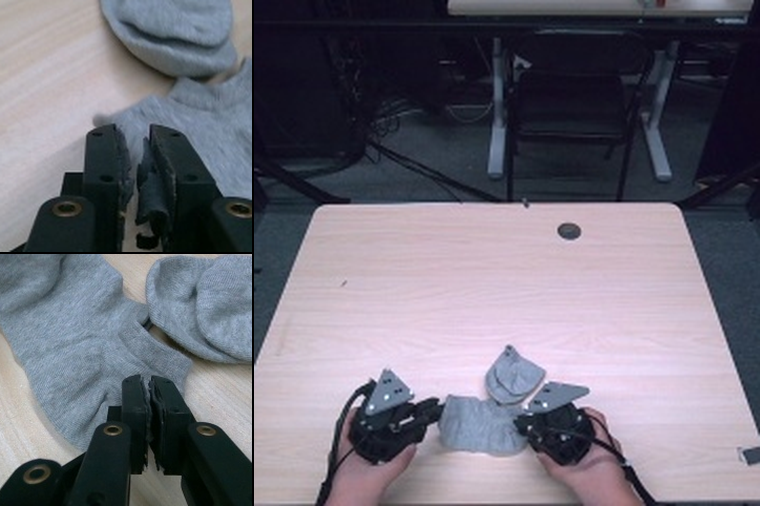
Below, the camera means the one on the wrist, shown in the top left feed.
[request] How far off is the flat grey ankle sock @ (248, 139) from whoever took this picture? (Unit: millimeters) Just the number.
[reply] 182
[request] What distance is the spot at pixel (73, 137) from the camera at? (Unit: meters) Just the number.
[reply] 0.170
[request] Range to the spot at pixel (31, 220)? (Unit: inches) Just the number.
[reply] 5.7
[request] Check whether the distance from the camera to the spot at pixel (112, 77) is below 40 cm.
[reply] Yes.
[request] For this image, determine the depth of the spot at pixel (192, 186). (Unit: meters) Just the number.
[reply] 0.073
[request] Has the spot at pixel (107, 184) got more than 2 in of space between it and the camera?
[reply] Yes.
